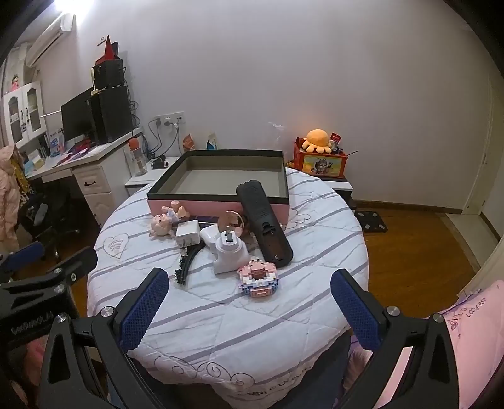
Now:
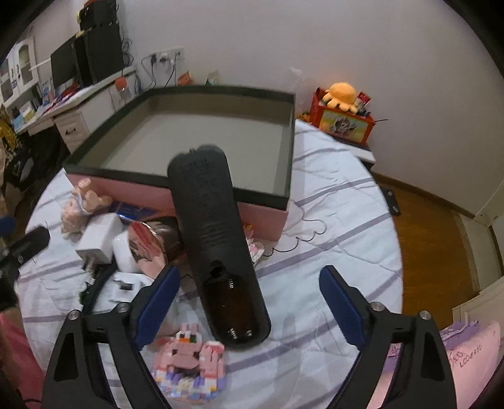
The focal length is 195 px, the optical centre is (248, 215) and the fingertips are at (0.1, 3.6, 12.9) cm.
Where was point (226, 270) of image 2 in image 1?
[270, 226]
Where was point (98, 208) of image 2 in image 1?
[184, 217]
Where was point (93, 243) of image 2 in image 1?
[189, 232]
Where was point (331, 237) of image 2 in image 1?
[313, 220]
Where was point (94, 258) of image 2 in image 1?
[188, 240]
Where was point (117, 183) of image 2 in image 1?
[193, 202]
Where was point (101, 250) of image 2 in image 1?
[196, 234]
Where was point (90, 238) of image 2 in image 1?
[184, 230]
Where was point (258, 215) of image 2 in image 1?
[276, 208]
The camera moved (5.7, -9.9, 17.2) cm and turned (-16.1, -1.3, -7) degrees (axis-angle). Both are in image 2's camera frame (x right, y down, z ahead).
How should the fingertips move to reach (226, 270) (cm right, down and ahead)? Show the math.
Same point in image 1: (270, 226)
Lens distortion: small
Corrected for the turn = (270, 226) rotated by (16.1, 1.3, 7) degrees = (277, 174)
Disparity in y = 174 − 270 = -96 px
Pixels from centre = 174 − 215 = -41 px
Depth = (focal length × move down − pixels from centre × move ahead) / disparity = (195 × (-9.9) − (-41) × 17.2) / (-96) = (-1930.5 − (-705.2)) / (-96) = -1225.3 / (-96) = 12.8 cm
Right of the camera = (x − centre x) × depth / focal length = (226 − 248) × 12.8 / 195 = -1.4 cm
Down from the camera = (y − centre y) × depth / focal length = (270 − 215) × 12.8 / 195 = 3.6 cm
Offset = (right, down, depth) − fingertips = (-1.4, 3.6, 12.8) − (0.1, 3.6, 12.9) = (-1.5, 0.0, -0.1) cm
Between the fingers? yes
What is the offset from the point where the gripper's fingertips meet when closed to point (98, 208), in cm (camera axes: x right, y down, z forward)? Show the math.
Same point in image 1: (184, 217)
Lens distortion: too large to triangulate
Depth by eye ≈ 16.4 cm
Right of the camera ≈ -16.2 cm
Down from the camera ≈ -0.8 cm
Offset = (right, down, depth) − fingertips = (-16.2, -0.8, 16.4) − (0.1, 3.6, 12.9) = (-16.3, -4.4, 3.5) cm
Between the fingers? no
